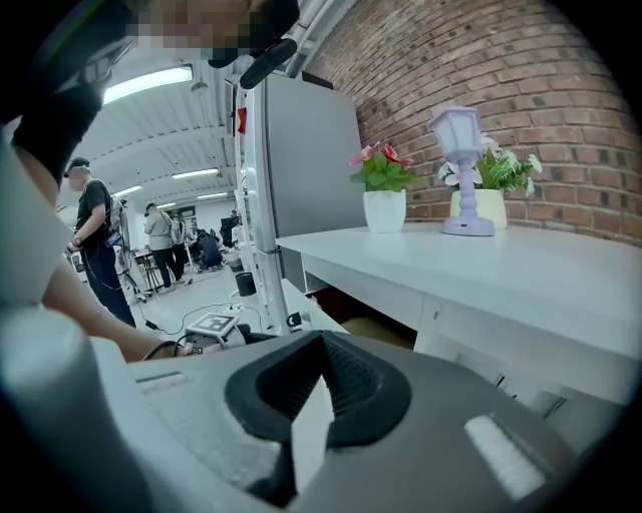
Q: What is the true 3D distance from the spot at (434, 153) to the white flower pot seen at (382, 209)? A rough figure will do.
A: 535 millimetres
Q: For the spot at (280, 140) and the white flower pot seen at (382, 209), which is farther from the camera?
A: the spot at (280, 140)
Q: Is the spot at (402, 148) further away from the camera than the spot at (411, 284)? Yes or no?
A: yes
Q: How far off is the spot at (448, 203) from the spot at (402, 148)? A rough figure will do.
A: 331 millimetres
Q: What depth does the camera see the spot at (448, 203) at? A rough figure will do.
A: 461 millimetres
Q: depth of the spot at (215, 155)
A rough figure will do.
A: 2846 millimetres
